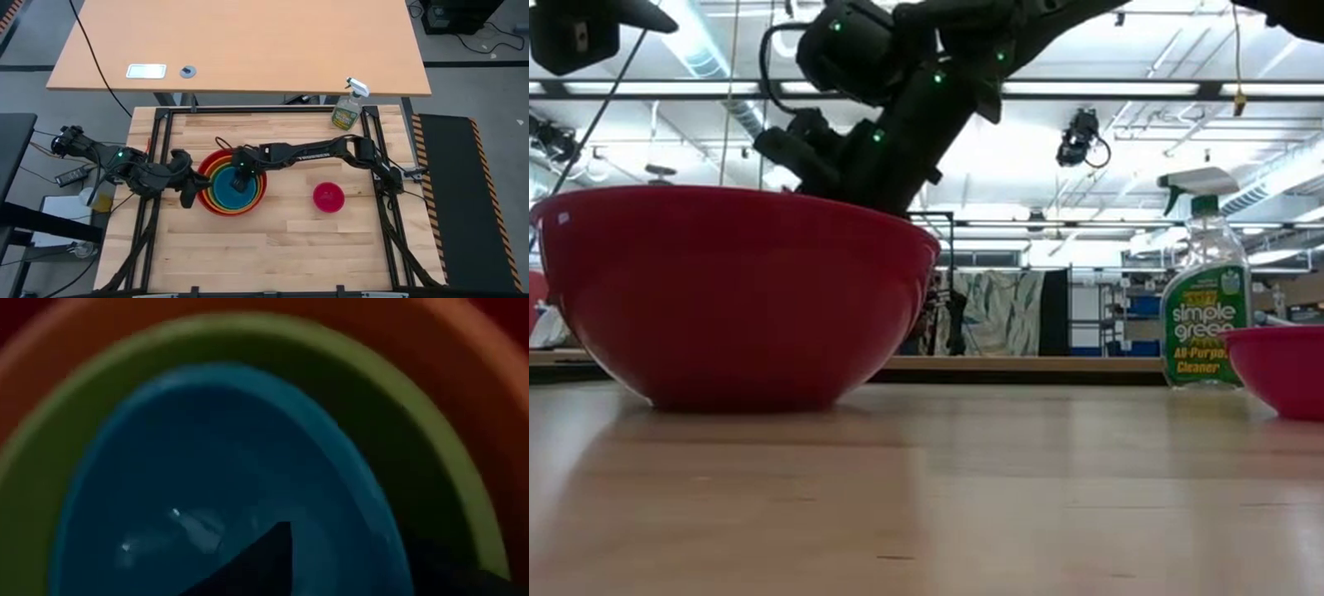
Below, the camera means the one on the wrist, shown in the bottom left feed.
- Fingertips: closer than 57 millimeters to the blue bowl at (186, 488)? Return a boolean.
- False
